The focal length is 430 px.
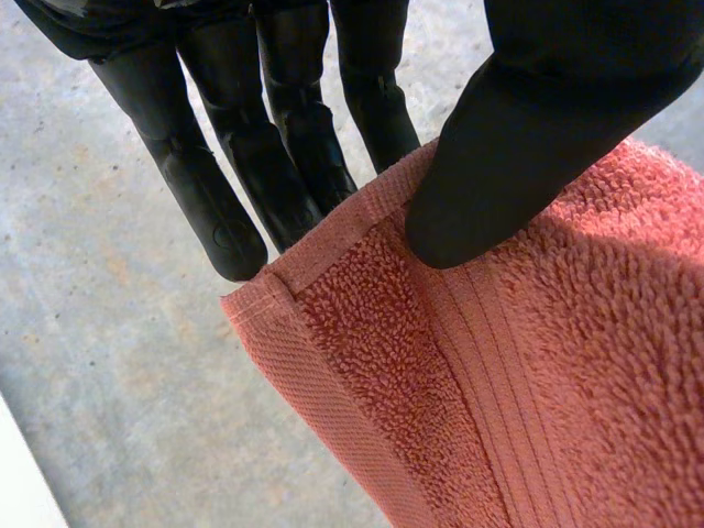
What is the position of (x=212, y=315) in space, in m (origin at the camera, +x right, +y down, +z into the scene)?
(-0.229, 0.078, 0.704)

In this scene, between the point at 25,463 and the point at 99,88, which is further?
the point at 99,88

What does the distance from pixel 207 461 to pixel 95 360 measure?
9.21 inches

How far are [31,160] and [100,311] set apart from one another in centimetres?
28.3

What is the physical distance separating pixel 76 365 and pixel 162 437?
17.2 cm

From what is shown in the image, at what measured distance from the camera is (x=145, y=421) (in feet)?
2.157

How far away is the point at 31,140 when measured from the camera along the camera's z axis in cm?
71.3

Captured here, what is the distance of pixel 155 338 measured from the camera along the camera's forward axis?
683mm

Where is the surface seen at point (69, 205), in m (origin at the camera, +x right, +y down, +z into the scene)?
(-0.465, -0.103, 0.702)

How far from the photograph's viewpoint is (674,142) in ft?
3.002

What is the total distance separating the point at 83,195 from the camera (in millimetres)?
709

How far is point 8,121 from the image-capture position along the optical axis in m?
0.714

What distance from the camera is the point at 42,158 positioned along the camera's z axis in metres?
0.710

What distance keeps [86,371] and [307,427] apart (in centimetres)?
35.2

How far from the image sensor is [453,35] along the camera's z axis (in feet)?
2.908

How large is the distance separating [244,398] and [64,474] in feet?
0.901

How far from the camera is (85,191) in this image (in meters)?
0.710

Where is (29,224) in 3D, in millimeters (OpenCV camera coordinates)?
(-520, -69, 687)

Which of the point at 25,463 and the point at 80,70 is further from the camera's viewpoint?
the point at 80,70

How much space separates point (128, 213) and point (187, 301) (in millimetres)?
179
